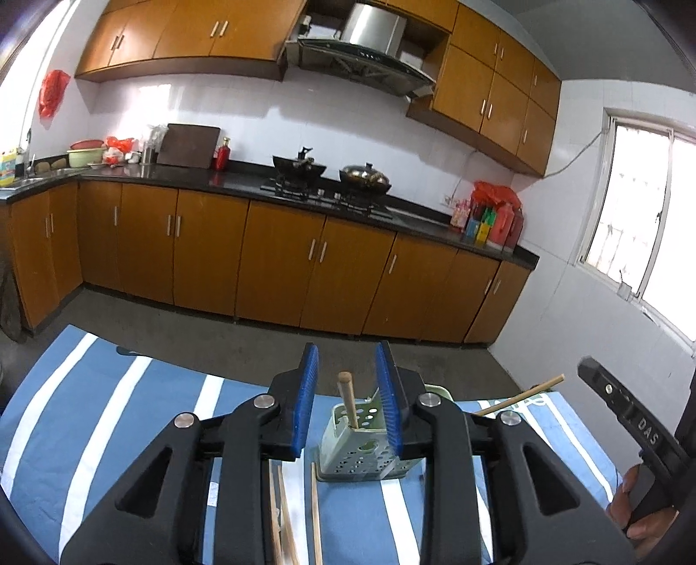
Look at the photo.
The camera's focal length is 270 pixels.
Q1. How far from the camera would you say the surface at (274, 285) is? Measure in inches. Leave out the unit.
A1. 54.4

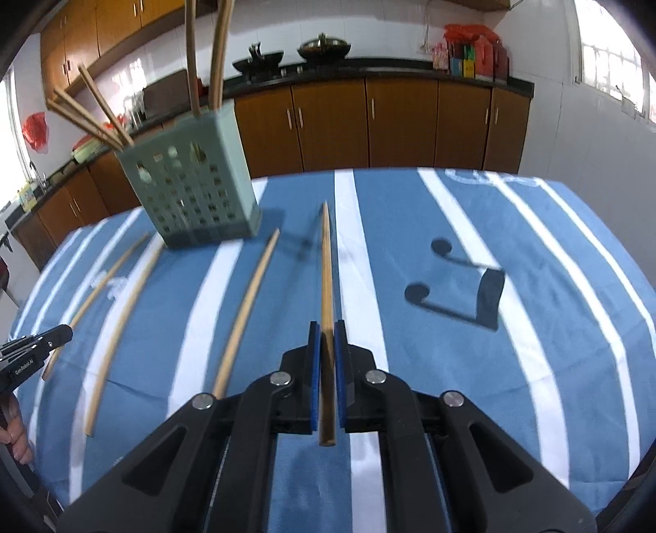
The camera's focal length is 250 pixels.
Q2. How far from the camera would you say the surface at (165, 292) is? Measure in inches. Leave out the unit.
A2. 8.8

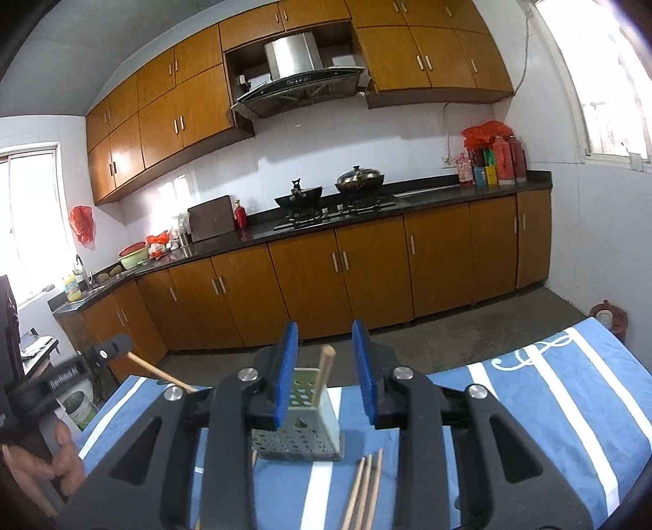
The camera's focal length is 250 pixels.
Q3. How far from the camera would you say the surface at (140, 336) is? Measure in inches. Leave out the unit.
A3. 55.8

